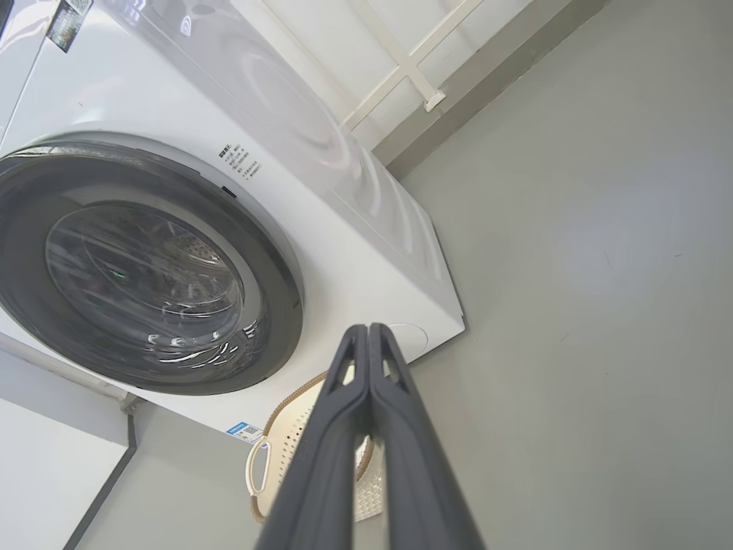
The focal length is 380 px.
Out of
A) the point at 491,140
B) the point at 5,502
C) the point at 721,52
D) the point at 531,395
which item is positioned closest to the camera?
the point at 531,395

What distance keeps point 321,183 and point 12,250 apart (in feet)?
1.379

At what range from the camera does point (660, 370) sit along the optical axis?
416mm

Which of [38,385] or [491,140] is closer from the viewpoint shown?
[491,140]

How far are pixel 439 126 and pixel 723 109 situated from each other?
69.4cm

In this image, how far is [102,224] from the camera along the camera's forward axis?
0.501m

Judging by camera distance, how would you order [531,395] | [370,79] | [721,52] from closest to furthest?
[531,395], [721,52], [370,79]

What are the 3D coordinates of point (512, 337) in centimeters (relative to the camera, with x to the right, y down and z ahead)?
(22.2, 9.5, 58.0)

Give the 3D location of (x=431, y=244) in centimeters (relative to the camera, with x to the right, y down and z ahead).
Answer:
(12.6, -6.1, 74.8)

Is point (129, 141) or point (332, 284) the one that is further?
point (332, 284)

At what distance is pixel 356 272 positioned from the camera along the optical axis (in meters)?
0.540

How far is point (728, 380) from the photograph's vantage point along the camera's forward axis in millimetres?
367

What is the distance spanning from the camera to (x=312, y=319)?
597 mm

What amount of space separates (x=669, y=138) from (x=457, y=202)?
418mm

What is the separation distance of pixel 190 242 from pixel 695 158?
0.725m

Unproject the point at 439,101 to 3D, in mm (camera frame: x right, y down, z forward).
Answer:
(224, -534, 1163)

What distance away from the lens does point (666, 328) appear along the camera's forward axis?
43.6 cm

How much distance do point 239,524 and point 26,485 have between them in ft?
4.582

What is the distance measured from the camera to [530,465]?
45.4 centimetres

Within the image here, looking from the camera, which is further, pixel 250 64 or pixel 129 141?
pixel 250 64

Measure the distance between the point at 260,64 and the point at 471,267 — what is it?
51.2 centimetres

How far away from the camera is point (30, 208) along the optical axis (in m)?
0.432

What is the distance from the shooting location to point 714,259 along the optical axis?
0.440 m
